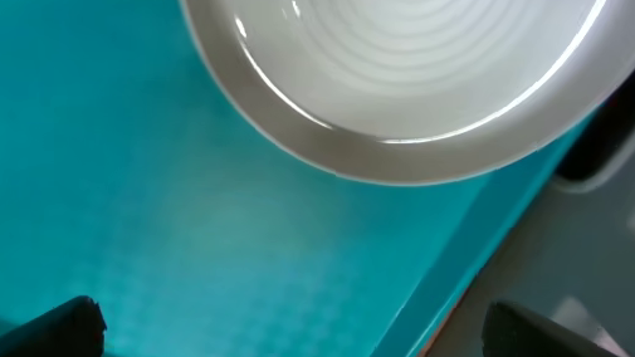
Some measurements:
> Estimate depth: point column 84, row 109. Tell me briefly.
Somewhere near 19.7 cm.
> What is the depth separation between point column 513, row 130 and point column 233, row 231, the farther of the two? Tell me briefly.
3.9 cm farther.
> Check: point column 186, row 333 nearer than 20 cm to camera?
No
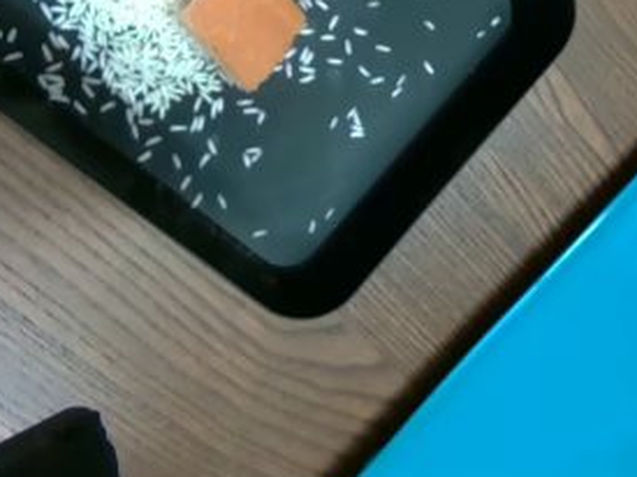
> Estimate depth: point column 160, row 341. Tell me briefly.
Somewhere near 34.3 cm.
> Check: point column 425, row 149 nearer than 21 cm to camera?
No
